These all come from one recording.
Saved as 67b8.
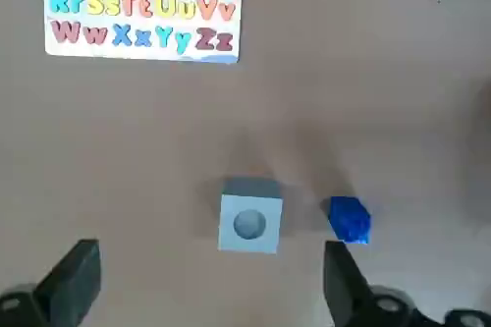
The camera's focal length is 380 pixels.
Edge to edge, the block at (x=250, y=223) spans 9 centimeters.
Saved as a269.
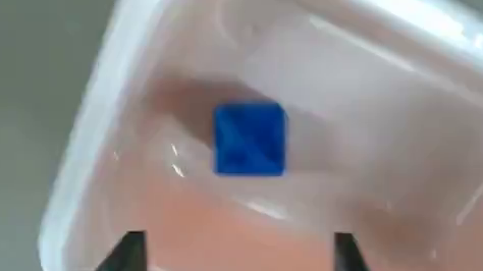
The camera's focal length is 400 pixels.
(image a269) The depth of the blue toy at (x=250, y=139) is 31 centimeters.
